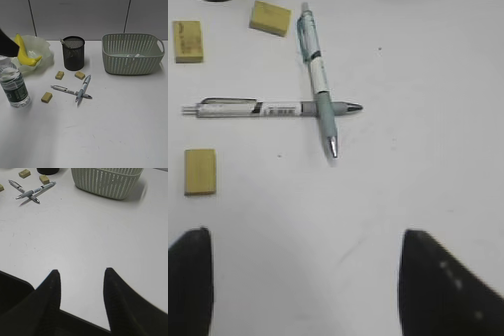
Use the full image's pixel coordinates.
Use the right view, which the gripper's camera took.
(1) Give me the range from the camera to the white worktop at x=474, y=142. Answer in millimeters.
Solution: 439 mm
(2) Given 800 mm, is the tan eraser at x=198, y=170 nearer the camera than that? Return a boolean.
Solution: True
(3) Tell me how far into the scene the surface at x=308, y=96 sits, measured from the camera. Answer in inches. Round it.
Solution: 16 in
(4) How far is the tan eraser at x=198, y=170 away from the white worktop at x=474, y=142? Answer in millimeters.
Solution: 240 mm
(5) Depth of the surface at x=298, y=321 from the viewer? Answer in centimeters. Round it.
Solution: 35 cm
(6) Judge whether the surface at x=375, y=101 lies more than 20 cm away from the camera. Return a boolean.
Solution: True
